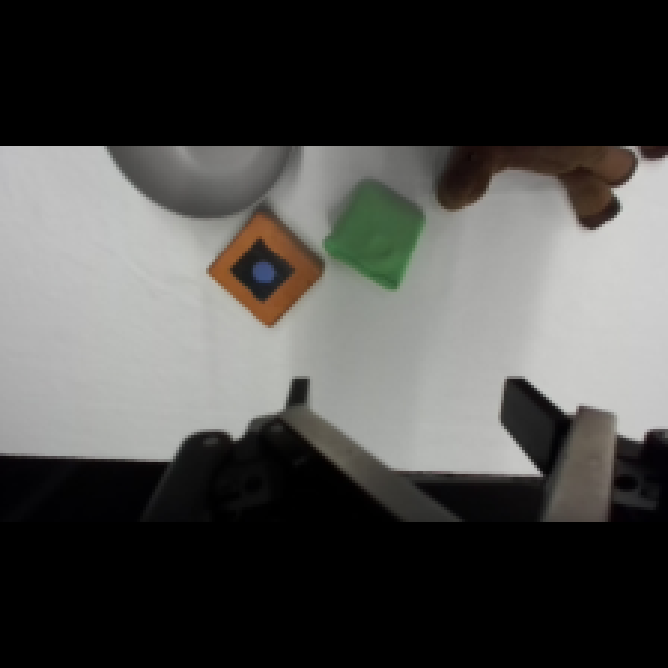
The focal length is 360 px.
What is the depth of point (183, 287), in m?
0.426
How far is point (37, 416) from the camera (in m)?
0.497
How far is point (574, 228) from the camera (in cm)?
38.7
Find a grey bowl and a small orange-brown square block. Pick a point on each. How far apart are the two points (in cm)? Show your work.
Grey bowl: pixel (201, 183), depth: about 37.3 cm
Small orange-brown square block: pixel (266, 269), depth: about 38.0 cm
Gap across the image: about 11.1 cm
Depth gap = 38.0 - 37.3 = 0.7 cm
Straight-line distance = sqrt(gap across the image^2 + depth gap^2) = sqrt(11.1^2 + 0.7^2) = 11.1 cm
